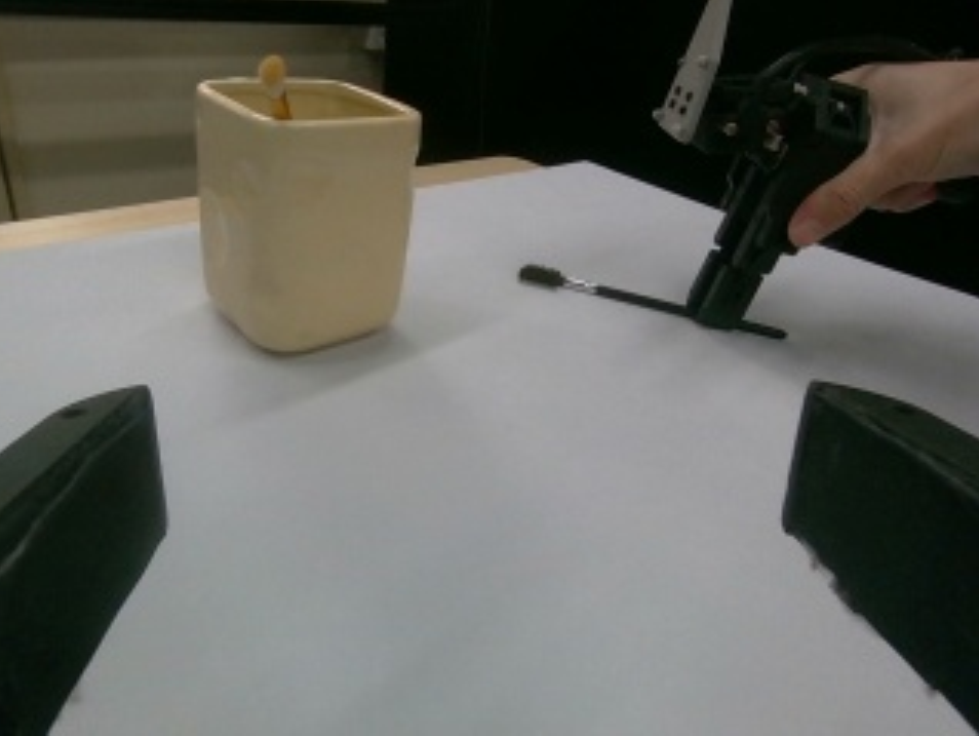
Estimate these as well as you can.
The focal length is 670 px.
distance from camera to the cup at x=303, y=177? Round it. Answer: I'd say 26 cm.
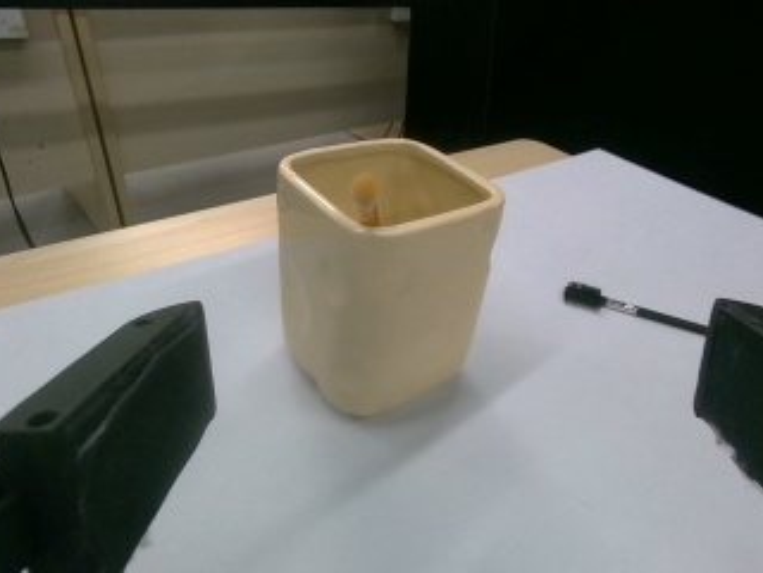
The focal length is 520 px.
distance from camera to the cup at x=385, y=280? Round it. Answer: I'd say 20 cm.
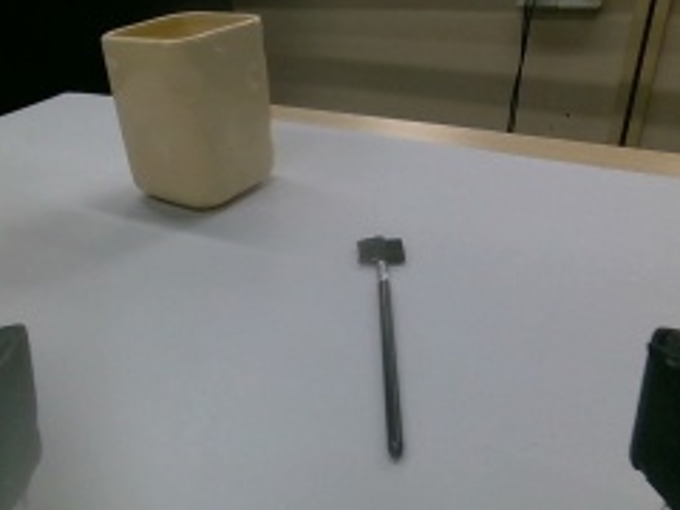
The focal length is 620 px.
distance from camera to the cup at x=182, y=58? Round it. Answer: I'd say 35 cm.
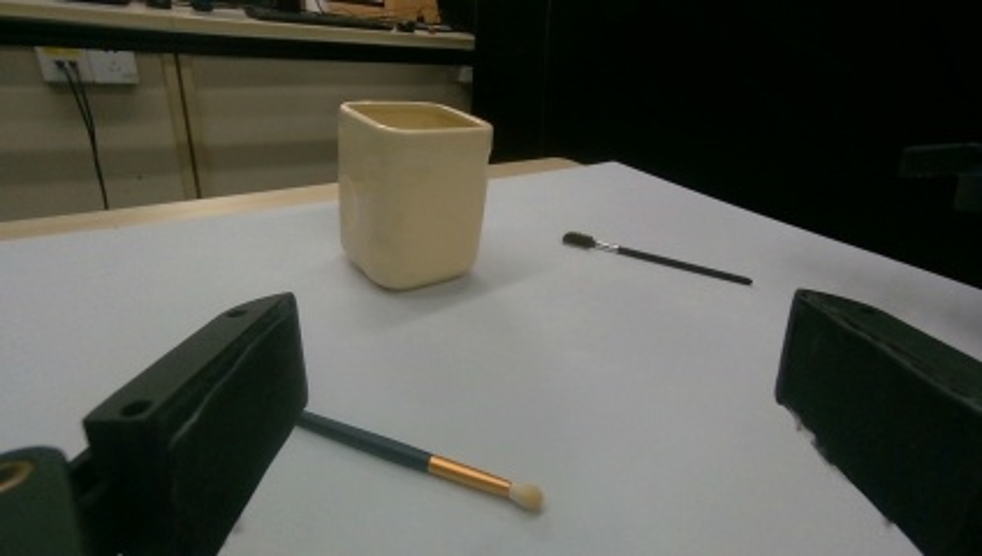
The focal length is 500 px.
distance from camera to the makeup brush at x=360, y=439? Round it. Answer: I'd say 22 cm.
